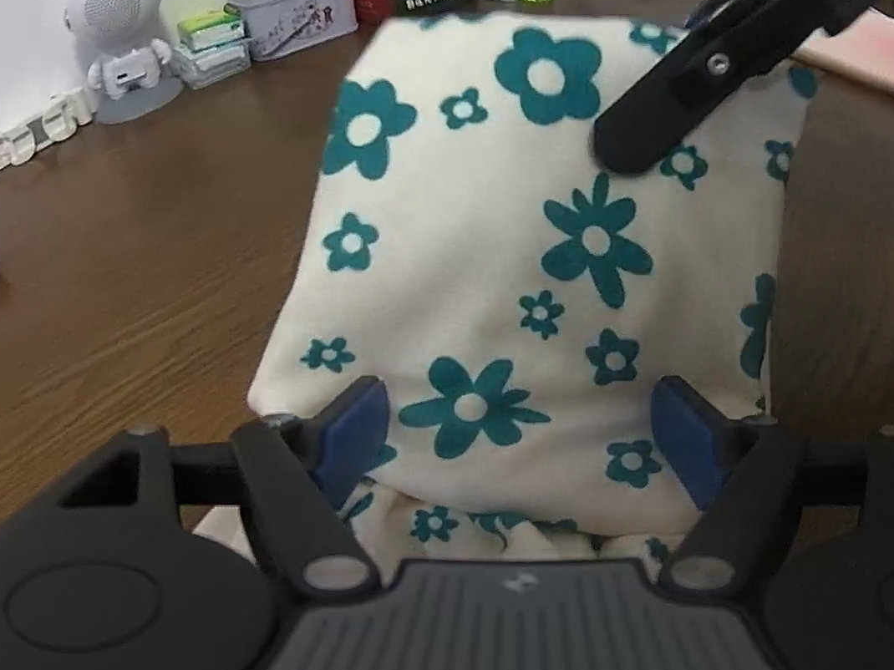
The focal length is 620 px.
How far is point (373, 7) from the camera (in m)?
0.522
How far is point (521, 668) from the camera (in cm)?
4.6
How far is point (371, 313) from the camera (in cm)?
15.8
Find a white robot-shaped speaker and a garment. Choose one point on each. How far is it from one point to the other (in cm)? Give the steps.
White robot-shaped speaker: at (111, 11), depth: about 36.8 cm
Garment: at (520, 294), depth: about 15.8 cm
Offset in the image plane: about 36.0 cm
Depth offset = 36.8 - 15.8 = 21.0 cm
Total distance = sqrt(offset in the image plane^2 + depth offset^2) = sqrt(36.0^2 + 21.0^2) = 41.7 cm
